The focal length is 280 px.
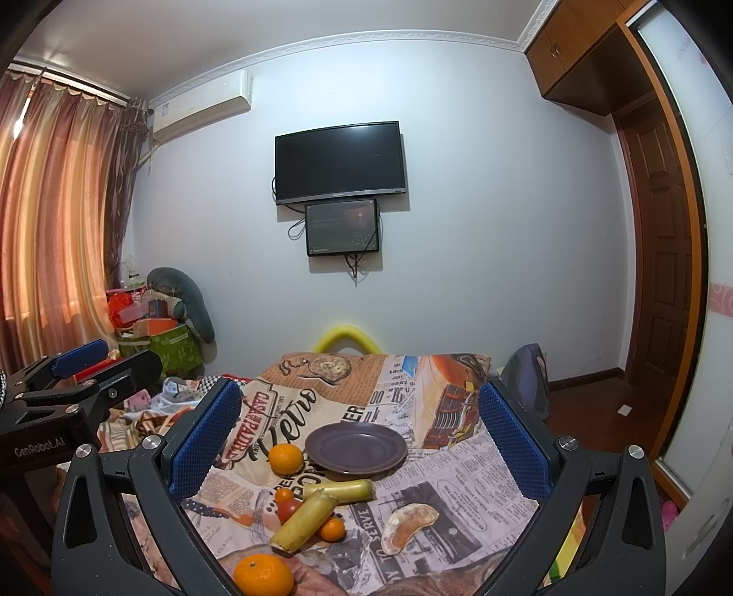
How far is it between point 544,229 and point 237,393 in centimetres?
181.8

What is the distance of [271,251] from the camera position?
1597 millimetres

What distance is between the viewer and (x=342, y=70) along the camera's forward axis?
136.2cm

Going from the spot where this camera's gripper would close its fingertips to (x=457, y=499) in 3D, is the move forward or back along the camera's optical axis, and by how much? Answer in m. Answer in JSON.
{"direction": "forward", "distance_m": 0.217}

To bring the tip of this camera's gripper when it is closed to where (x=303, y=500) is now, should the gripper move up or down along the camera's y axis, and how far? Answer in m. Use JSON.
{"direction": "down", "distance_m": 0.259}

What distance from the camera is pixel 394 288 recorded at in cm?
156.0

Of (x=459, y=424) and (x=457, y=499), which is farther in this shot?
(x=459, y=424)

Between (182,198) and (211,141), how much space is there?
1.461ft

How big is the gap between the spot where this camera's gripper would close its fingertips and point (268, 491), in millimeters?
397

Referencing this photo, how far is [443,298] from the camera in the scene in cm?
154.0

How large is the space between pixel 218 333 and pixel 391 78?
1.997 m

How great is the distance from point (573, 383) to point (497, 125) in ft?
5.884

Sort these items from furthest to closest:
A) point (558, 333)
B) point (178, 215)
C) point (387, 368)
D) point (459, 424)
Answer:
point (178, 215) → point (558, 333) → point (387, 368) → point (459, 424)

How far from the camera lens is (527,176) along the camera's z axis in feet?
4.476

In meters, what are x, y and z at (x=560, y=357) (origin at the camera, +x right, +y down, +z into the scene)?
(1.349, 0.357, 1.520)

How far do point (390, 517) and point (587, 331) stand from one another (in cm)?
191.1

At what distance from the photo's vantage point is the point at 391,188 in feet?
4.627

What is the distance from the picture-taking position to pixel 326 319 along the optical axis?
1629 millimetres

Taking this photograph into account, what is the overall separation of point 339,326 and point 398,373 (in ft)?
2.815

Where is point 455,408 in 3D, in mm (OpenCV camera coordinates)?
(230, 246, 610)

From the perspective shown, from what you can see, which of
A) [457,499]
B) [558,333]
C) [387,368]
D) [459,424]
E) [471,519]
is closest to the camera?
[471,519]

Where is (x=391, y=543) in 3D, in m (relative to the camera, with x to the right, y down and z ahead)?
(0.044, 0.309, 0.268)

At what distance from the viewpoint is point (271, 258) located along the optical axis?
1.604m

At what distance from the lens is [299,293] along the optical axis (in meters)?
1.620

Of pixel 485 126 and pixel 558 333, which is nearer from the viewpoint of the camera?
pixel 485 126

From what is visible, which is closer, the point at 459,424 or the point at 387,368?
the point at 459,424

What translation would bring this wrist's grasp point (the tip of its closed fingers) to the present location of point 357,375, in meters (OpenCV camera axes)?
(-0.003, 0.173, 0.684)
